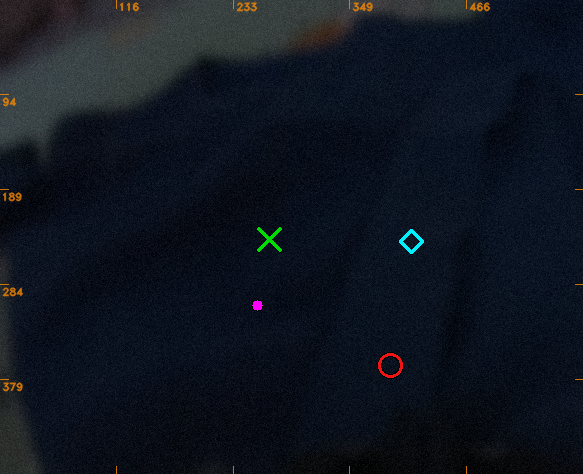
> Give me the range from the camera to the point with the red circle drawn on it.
Approx. 16.4cm
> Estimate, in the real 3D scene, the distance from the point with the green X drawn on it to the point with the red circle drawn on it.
Approx. 8.3cm
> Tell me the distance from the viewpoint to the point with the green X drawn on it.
Approx. 23.2cm
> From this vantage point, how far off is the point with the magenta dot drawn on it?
Approx. 20.9cm
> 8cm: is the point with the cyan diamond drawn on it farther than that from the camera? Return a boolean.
True
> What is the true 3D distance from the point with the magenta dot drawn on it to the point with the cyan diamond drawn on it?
Approx. 5.4cm
